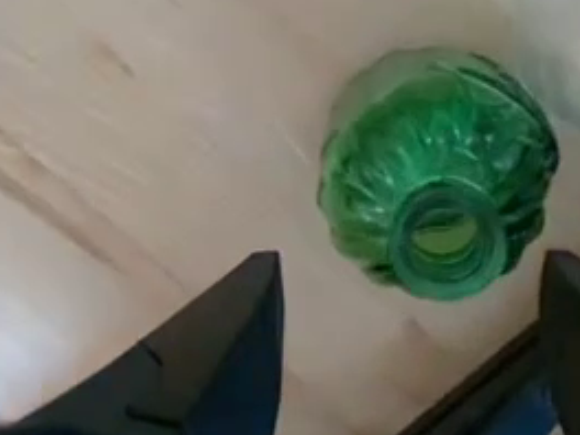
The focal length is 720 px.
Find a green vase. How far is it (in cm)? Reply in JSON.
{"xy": [438, 198], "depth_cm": 16.4}
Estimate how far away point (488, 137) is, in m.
0.168
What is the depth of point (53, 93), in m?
0.230
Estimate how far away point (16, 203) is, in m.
0.243
